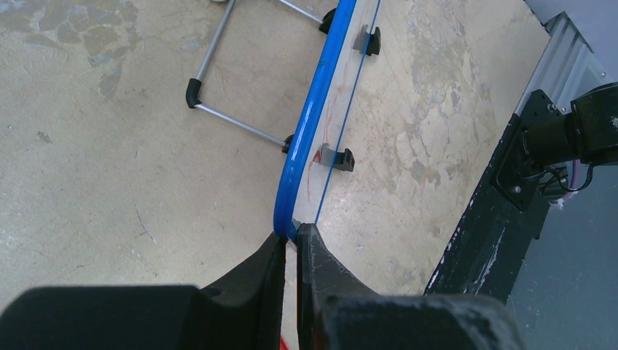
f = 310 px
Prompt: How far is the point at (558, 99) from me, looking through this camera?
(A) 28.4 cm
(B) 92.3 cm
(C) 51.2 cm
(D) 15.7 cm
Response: (C) 51.2 cm

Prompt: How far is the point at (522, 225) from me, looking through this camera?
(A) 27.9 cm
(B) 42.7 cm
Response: (B) 42.7 cm

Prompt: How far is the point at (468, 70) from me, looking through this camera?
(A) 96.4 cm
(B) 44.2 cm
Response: (B) 44.2 cm

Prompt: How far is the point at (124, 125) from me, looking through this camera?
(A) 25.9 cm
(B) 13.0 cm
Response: (A) 25.9 cm

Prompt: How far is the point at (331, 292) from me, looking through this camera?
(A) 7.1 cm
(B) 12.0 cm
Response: (A) 7.1 cm

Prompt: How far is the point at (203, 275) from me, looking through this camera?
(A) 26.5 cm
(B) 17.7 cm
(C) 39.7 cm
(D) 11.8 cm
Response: (A) 26.5 cm

